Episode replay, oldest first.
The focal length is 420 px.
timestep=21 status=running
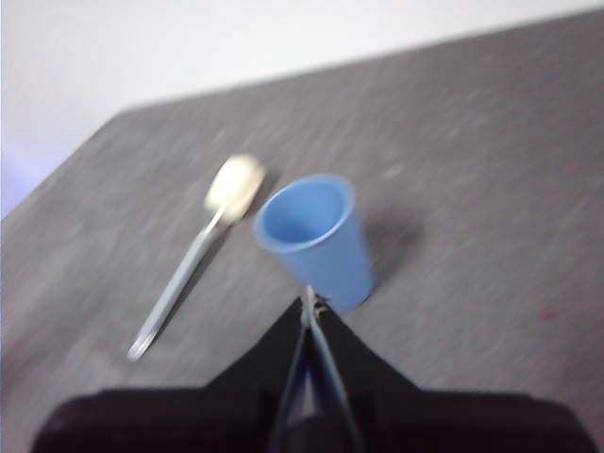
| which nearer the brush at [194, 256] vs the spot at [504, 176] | The spot at [504, 176]. |
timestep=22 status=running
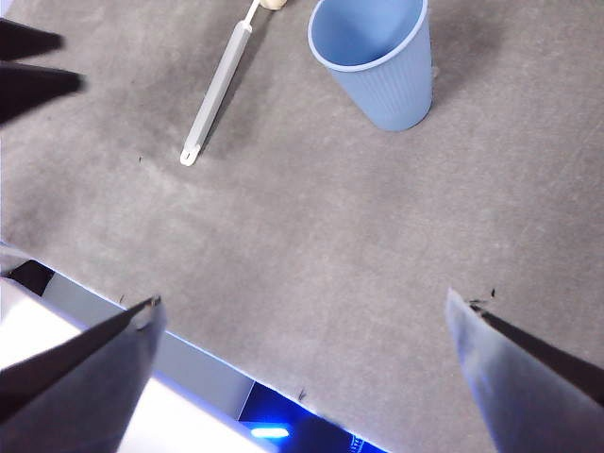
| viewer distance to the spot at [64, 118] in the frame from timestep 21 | 112.4 centimetres. |
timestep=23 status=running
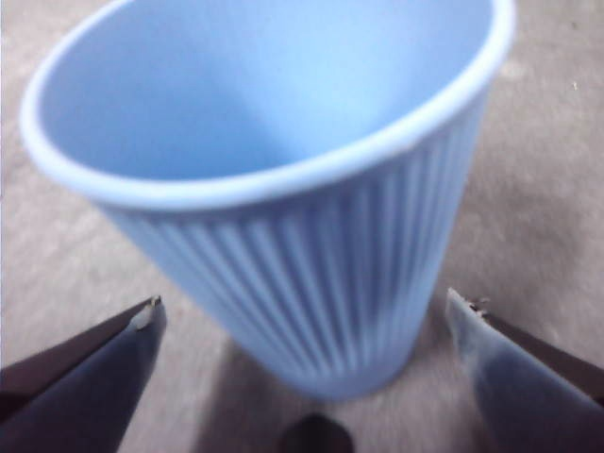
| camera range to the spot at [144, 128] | 9.8 centimetres. |
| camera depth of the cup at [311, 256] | 6.4 centimetres. |
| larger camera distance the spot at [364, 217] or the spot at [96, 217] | The spot at [96, 217]. |
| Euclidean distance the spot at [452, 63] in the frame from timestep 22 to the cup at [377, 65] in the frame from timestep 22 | 13.7 centimetres. |
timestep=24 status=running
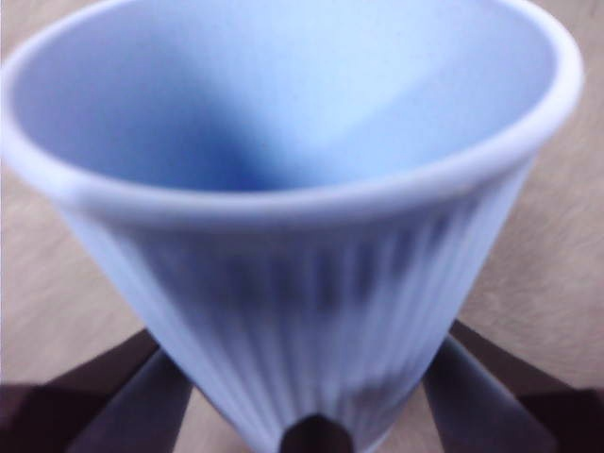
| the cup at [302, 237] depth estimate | 5.2 centimetres. |
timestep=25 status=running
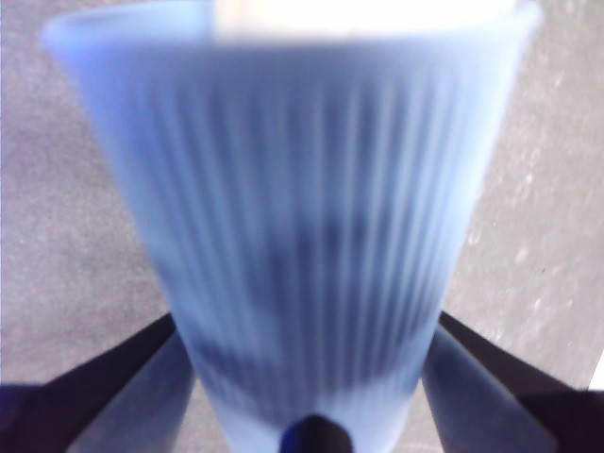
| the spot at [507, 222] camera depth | 35.2 centimetres. |
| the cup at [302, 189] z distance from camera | 6.4 centimetres. |
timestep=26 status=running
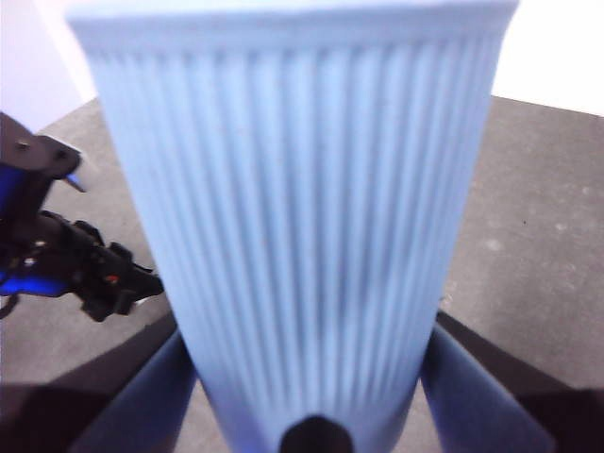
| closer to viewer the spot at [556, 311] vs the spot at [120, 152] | The spot at [120, 152]. |
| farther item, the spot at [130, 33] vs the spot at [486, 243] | The spot at [486, 243]. |
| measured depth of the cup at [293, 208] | 5.9 centimetres. |
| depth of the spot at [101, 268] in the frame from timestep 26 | 40.1 centimetres. |
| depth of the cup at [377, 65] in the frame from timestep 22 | 27.0 centimetres. |
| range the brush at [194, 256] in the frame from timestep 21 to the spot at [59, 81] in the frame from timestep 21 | 78.9 centimetres. |
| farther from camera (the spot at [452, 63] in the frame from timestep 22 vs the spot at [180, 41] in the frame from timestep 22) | The spot at [180, 41] in the frame from timestep 22. |
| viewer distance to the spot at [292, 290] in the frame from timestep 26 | 6.7 centimetres. |
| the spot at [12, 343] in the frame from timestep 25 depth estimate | 16.3 centimetres. |
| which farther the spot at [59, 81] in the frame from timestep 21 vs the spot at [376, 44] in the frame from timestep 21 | The spot at [59, 81] in the frame from timestep 21. |
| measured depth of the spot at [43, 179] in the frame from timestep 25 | 15.1 centimetres. |
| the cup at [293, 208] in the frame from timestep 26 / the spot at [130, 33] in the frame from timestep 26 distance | 2.9 centimetres. |
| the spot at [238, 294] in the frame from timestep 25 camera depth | 7.1 centimetres. |
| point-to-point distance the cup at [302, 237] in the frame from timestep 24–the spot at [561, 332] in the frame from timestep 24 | 16.7 centimetres. |
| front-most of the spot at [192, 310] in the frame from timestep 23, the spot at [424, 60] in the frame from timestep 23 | The spot at [424, 60] in the frame from timestep 23. |
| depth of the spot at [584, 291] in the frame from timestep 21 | 32.5 centimetres. |
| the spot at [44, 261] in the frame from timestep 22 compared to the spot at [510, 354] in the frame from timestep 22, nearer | The spot at [510, 354] in the frame from timestep 22. |
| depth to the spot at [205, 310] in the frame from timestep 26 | 7.5 centimetres. |
